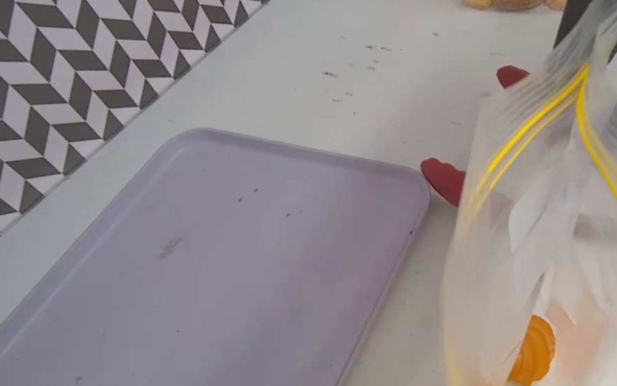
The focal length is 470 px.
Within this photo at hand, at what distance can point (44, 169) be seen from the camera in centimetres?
56.2

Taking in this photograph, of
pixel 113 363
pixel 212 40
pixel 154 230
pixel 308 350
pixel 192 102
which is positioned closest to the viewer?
pixel 308 350

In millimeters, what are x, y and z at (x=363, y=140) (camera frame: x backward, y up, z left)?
(-421, 41, -52)

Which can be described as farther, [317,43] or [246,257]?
[317,43]

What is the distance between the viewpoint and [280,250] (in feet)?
1.22

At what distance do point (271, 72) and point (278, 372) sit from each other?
31.9 centimetres

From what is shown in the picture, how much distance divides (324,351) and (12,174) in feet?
1.25

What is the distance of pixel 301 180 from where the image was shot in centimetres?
41.3

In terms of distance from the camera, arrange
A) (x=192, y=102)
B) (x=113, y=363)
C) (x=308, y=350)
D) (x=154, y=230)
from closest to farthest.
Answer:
(x=308, y=350)
(x=113, y=363)
(x=154, y=230)
(x=192, y=102)

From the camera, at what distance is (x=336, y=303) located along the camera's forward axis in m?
0.32

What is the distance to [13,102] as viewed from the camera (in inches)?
21.29

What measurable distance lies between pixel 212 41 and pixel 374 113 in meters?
0.28

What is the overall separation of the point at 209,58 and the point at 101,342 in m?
0.33

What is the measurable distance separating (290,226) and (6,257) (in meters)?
0.25

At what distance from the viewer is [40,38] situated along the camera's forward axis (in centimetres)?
54.5

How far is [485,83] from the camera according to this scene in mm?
416

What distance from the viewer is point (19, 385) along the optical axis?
0.38 m

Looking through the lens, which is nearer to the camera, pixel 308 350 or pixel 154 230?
pixel 308 350

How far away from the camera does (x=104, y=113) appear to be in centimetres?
58.8

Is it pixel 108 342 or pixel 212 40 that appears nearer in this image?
pixel 108 342

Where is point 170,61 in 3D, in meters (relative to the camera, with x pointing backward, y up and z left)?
(-0.623, 0.131, 0.141)

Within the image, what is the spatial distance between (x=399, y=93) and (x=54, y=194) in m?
0.33

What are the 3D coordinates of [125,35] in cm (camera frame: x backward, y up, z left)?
(-59.1, 14.5, 17.4)
